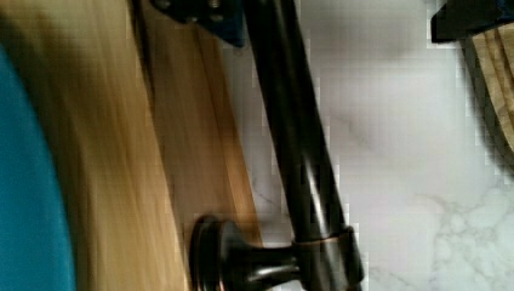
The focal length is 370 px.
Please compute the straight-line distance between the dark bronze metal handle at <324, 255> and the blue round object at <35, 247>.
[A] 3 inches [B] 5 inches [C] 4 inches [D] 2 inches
C
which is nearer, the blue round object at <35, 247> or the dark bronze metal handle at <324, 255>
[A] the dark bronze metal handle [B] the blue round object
B
